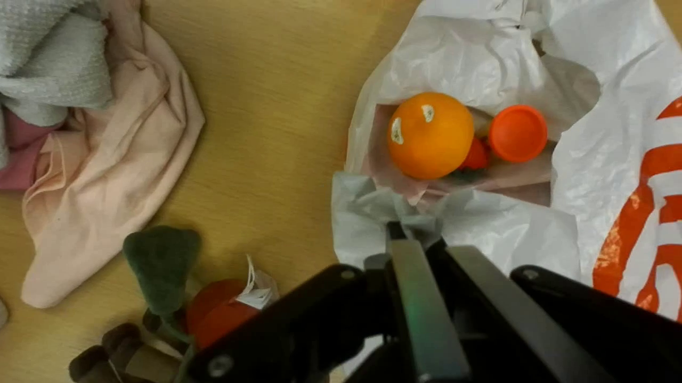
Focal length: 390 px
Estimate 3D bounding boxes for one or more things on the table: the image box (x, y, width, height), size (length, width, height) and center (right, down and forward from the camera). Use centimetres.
- plush toy: [123, 226, 77, 114], [9.5, 5.8, 4.3], [-16.8, 8.1, 36.8] cm

